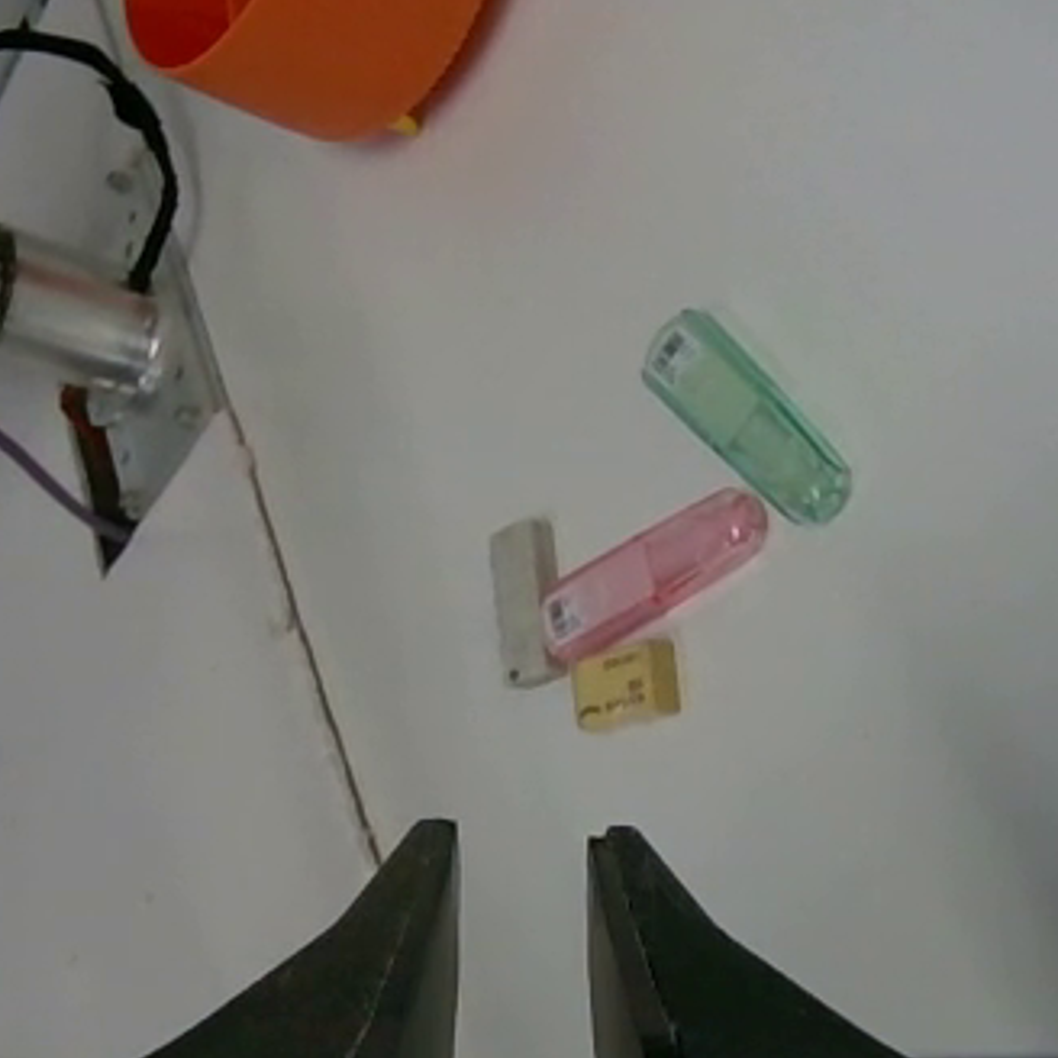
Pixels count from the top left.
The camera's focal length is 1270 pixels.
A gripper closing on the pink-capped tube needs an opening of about one inch.
